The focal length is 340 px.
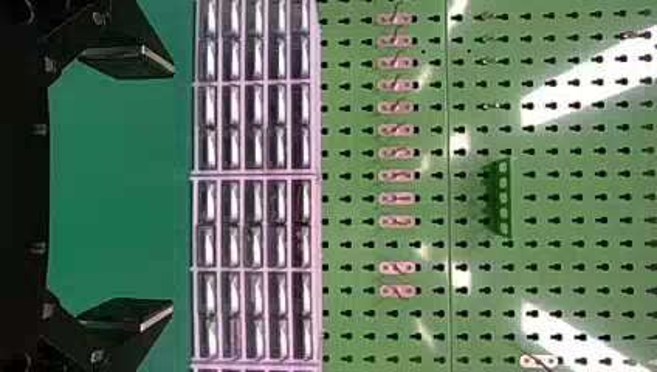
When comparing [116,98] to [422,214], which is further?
[422,214]

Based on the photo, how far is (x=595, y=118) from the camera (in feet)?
2.337

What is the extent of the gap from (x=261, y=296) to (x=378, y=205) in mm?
310

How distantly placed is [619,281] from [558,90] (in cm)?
42.4

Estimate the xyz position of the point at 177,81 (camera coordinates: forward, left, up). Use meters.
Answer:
(0.550, 0.253, 0.178)

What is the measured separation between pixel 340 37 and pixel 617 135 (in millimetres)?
635

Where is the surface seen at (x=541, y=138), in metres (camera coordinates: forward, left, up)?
(0.717, -0.457, 0.109)

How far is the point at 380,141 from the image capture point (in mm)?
734

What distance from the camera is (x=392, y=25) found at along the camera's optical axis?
2.427ft

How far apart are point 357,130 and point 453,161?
21.9 cm

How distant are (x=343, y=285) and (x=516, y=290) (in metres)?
0.370

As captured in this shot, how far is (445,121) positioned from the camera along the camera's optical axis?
0.728m

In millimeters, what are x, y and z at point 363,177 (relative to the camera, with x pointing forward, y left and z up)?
(736, -73, 26)

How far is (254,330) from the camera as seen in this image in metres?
0.590

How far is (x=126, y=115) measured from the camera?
0.428 metres

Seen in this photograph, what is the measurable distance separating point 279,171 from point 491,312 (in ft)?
1.760

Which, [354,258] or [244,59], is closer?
[244,59]

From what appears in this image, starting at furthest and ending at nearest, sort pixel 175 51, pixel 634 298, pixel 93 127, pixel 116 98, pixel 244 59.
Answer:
1. pixel 634 298
2. pixel 244 59
3. pixel 175 51
4. pixel 116 98
5. pixel 93 127

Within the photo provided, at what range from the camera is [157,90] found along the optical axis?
0.495m

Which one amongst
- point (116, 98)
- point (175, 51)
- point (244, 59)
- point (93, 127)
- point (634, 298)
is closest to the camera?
point (93, 127)

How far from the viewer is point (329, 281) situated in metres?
0.730

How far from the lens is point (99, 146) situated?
0.382 m

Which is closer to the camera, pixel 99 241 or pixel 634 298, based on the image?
pixel 99 241
